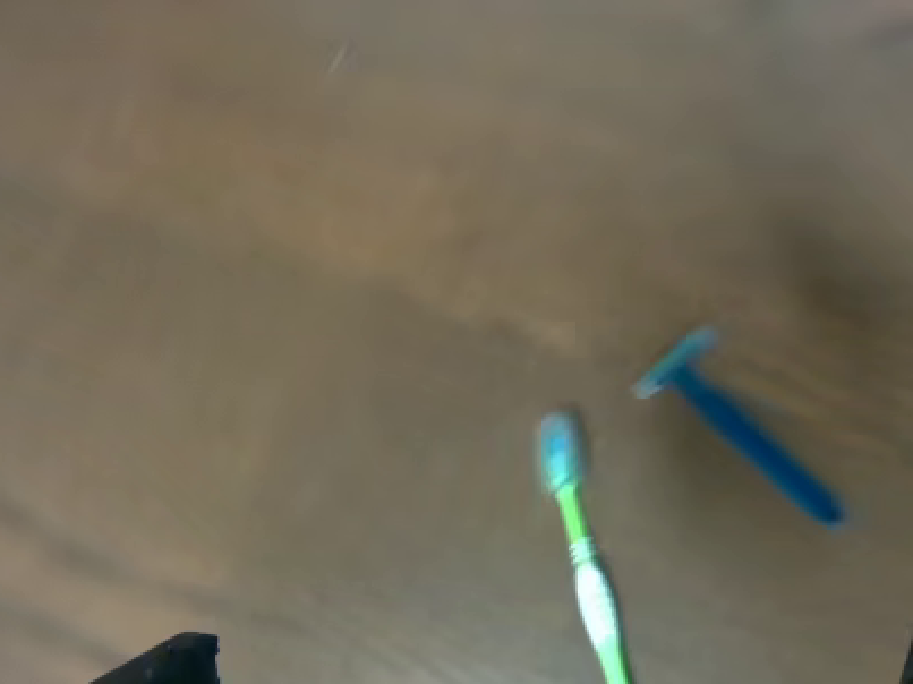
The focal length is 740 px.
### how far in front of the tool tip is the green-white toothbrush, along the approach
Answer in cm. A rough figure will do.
Something like 26 centimetres.

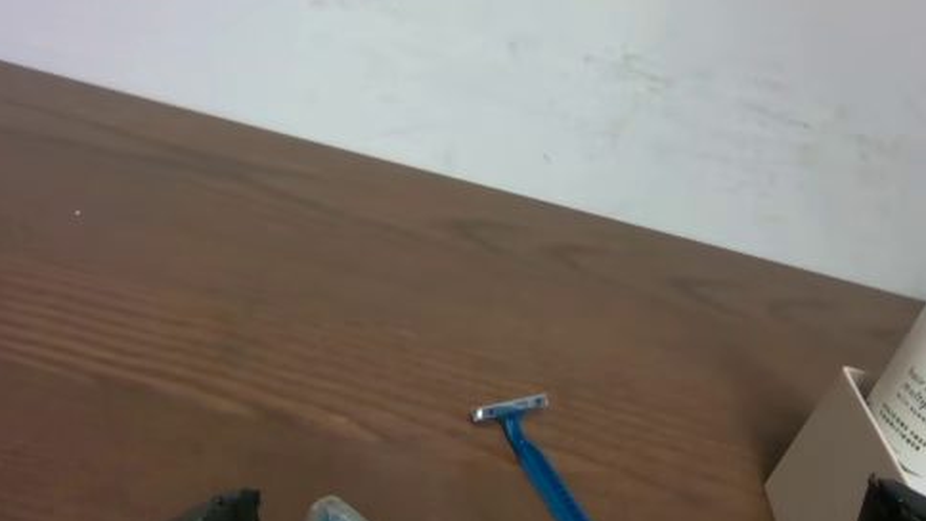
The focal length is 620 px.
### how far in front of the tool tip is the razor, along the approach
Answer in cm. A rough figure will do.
Something like 21 centimetres.

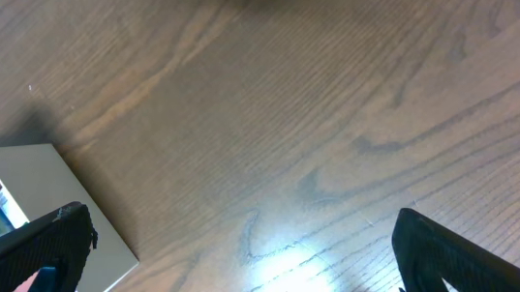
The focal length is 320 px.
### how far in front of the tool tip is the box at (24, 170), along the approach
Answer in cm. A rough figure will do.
Something like 21 centimetres.

